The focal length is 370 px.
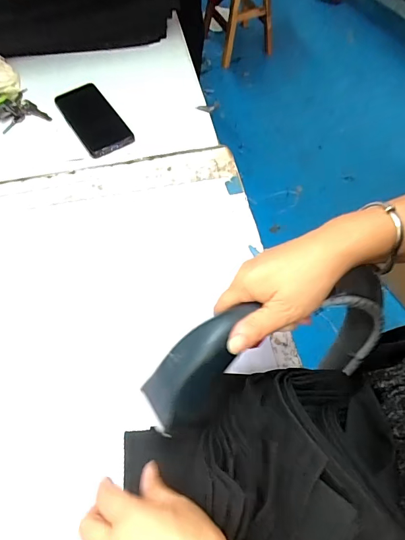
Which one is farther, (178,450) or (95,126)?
(95,126)

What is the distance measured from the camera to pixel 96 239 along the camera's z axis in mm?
546

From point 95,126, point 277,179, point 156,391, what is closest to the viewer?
point 156,391

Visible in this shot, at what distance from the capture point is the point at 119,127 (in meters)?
0.61

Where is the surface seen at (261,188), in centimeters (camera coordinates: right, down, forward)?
(27.2, -37.5, 177.5)

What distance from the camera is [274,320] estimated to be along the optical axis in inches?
12.21

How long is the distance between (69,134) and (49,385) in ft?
1.32

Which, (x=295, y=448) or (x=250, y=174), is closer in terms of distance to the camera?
(x=295, y=448)

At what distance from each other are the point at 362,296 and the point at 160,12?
63.1cm

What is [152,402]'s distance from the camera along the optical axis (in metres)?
0.34

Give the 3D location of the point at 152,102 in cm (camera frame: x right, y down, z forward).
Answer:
(-11.0, -36.2, 82.3)

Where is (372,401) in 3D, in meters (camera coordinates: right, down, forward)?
(0.154, 0.121, 0.343)

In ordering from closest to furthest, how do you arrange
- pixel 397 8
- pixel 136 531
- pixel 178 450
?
pixel 136 531 → pixel 178 450 → pixel 397 8

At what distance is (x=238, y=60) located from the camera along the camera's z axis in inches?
91.39

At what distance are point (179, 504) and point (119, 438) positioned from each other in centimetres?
27.3

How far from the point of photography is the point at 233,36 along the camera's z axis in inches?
90.08

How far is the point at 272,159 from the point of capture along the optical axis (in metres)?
1.77

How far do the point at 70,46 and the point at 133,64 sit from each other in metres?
0.12

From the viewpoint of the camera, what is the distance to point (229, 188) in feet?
1.84

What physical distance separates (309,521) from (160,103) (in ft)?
2.61

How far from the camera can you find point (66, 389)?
54.3cm

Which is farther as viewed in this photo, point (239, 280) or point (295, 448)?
point (239, 280)

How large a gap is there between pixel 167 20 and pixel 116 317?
22.34 inches
